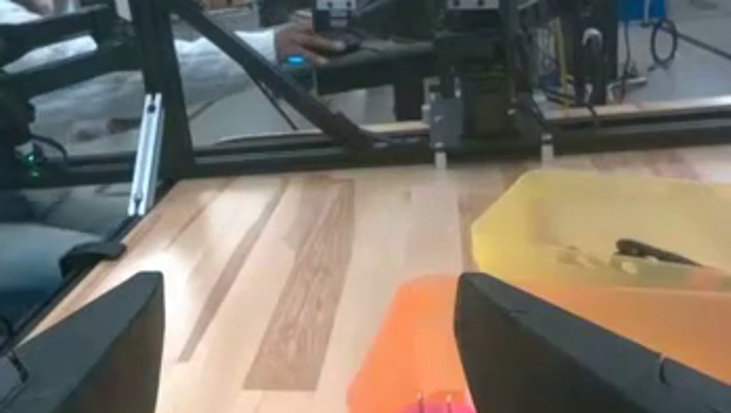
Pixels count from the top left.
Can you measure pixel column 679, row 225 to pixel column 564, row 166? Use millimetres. 252 millimetres.
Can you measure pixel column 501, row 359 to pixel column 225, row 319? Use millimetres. 418 millimetres.
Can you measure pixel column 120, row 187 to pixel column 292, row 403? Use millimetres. 528 millimetres.
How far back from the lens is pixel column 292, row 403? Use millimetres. 396 millimetres.
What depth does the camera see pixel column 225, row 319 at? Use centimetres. 49.1 centimetres.
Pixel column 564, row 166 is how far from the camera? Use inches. 28.7 inches.
